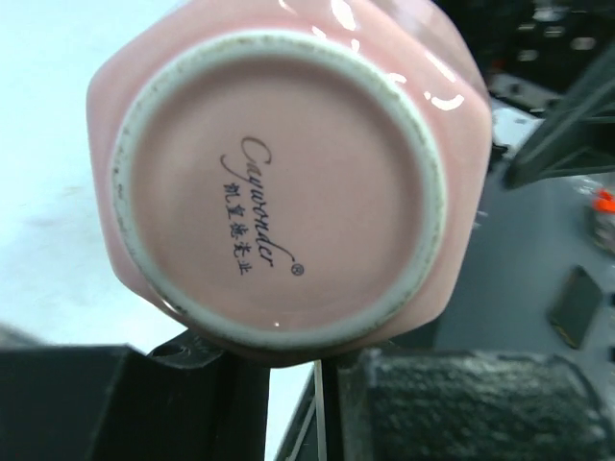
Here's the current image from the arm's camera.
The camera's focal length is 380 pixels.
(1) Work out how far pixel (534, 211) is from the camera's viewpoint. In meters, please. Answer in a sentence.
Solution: It's about 0.755 metres away.
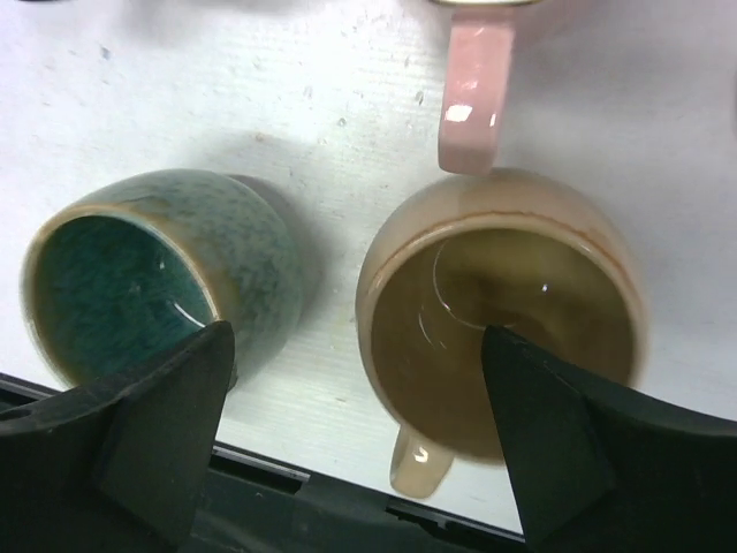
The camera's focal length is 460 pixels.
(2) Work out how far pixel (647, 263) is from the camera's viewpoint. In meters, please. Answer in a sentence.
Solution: It's about 0.201 metres away.
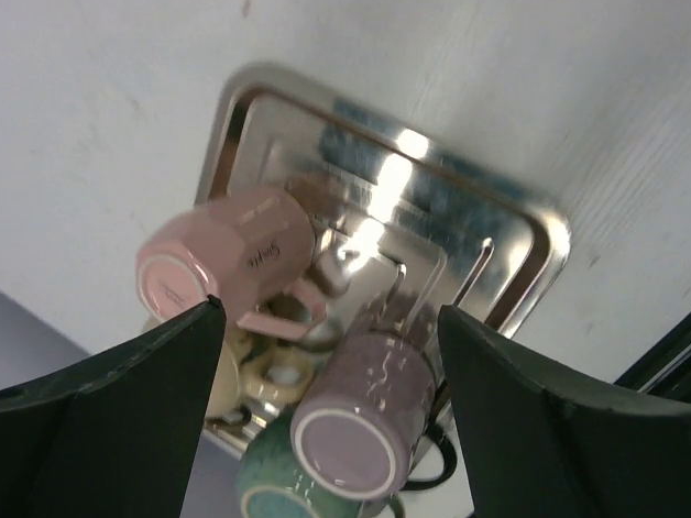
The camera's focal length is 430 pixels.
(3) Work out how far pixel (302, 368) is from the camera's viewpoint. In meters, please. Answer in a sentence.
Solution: It's about 0.353 metres away.
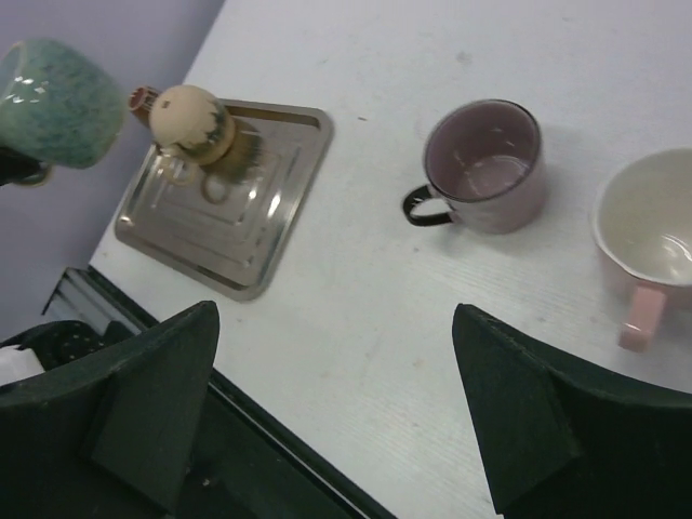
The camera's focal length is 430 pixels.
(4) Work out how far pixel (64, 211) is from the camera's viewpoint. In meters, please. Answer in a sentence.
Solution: It's about 0.694 metres away.
